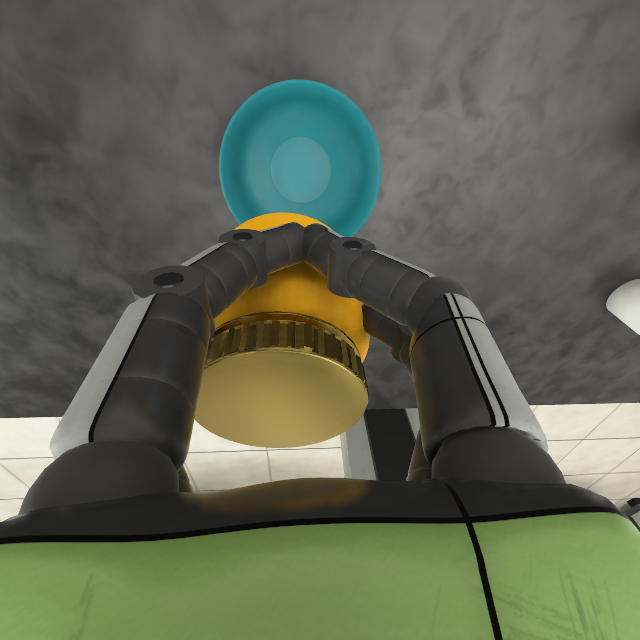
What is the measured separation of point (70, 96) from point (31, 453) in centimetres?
263.2

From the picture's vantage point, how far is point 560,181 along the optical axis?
343 millimetres

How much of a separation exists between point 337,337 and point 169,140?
0.982ft

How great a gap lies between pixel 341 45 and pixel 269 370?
301 millimetres

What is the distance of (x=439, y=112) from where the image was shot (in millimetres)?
296

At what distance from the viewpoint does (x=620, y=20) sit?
262 mm

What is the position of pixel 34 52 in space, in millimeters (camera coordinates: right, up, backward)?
(-241, 225, -253)

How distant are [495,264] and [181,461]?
45.1cm

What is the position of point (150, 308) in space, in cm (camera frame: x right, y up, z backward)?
(-3.8, 0.3, -6.7)

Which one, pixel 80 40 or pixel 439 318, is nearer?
pixel 439 318

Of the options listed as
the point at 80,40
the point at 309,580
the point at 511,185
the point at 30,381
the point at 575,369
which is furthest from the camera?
the point at 575,369

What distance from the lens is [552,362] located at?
0.536 metres

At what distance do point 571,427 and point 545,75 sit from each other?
269.1 centimetres

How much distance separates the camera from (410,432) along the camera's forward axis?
904 mm

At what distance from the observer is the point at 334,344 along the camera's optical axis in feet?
0.375

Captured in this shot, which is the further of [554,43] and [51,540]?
[554,43]

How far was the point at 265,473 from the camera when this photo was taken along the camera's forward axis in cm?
233.6

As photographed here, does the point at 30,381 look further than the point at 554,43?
Yes

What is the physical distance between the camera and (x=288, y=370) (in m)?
0.110

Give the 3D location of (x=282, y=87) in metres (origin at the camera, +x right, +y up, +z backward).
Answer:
(-0.030, 0.184, -0.237)

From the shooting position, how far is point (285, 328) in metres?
0.111

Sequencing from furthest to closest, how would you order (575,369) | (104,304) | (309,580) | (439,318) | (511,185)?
(575,369) > (104,304) > (511,185) > (439,318) > (309,580)

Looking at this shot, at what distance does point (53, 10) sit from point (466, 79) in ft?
1.156
